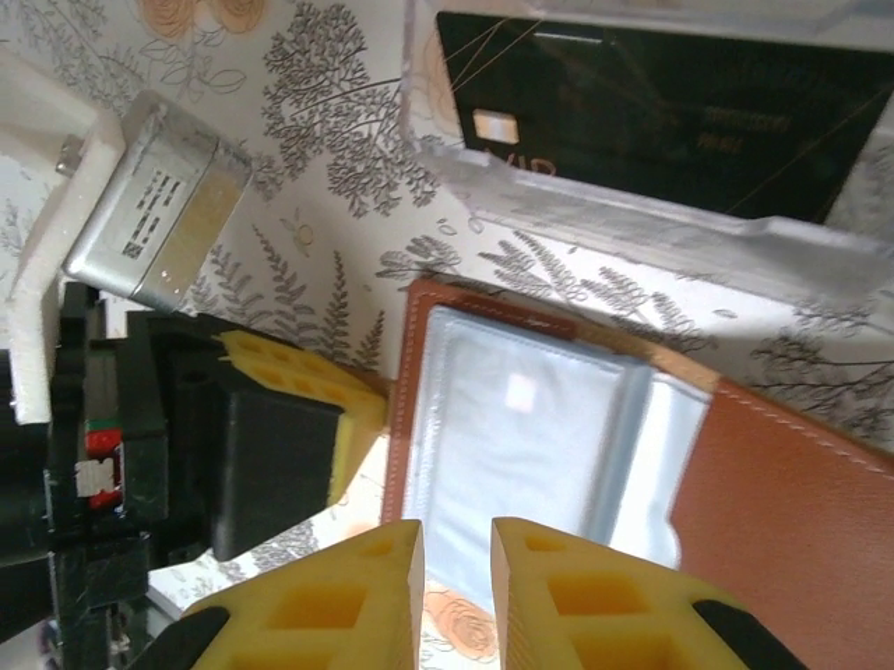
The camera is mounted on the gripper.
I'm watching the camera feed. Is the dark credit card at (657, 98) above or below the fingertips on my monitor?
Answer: The dark credit card at (657, 98) appears above the fingertips in the image.
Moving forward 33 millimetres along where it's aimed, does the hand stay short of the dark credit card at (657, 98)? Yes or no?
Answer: Yes.
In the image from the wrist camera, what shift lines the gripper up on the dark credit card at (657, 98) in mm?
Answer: Shift 39 millimetres right and 69 millimetres up.
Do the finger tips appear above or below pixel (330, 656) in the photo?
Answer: The finger tips appear above pixel (330, 656) in the photo.
